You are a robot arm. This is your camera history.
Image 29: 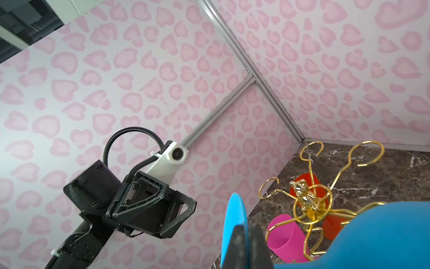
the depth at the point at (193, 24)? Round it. Roughly 89 cm from the viewpoint.
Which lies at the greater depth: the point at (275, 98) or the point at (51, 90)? That's the point at (275, 98).
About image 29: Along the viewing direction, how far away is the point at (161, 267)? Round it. Depth: 88 cm.
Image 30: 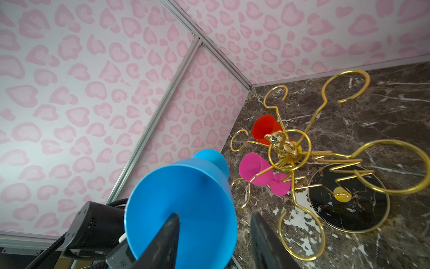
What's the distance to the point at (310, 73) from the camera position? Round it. Close to 64 cm.
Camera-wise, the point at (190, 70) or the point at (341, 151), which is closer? The point at (341, 151) is closest.
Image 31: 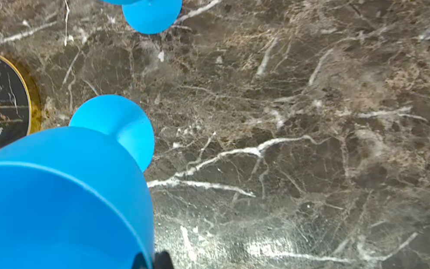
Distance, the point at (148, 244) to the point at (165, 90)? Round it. It comes to 27 cm.
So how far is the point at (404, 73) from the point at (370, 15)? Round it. It's about 6 cm.
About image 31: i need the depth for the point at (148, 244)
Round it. It's roughly 9 cm from the lens.
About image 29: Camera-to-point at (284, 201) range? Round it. The point at (284, 201) sits about 81 cm away.
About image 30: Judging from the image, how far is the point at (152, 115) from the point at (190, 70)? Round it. ~29 cm
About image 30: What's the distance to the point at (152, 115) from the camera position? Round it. 72 cm.
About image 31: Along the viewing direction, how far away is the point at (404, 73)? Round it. It's roughly 34 cm from the lens.
